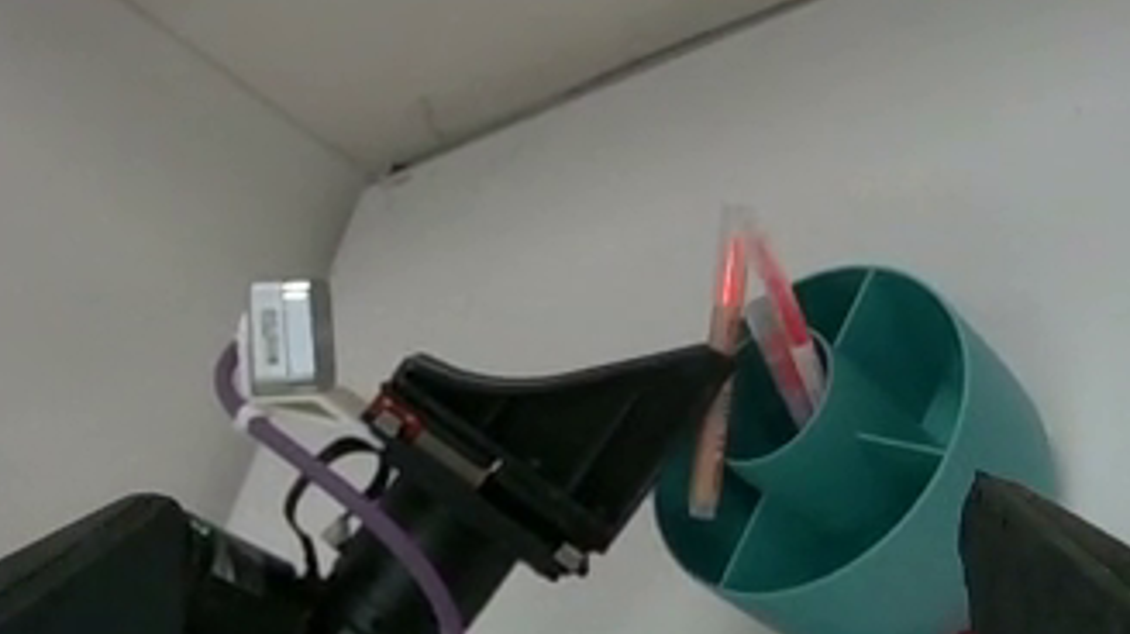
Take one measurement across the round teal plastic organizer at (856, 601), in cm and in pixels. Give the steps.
True size ~ 13.9 cm
Opposite edges: (765, 621), (962, 322)
Size in pixels = sqrt((962 - 765)**2 + (621 - 322)**2) = 358 px
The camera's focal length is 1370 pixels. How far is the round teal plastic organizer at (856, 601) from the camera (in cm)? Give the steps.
Depth = focal length * true size / size in pixels = 1370 * 13.9 / 358 = 53.2 cm
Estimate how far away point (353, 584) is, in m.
0.485
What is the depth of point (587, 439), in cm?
49.6
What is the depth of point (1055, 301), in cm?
60.5
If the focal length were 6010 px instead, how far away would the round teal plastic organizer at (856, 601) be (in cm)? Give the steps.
Depth = focal length * true size / size in pixels = 6010 * 13.9 / 358 = 233.3 cm
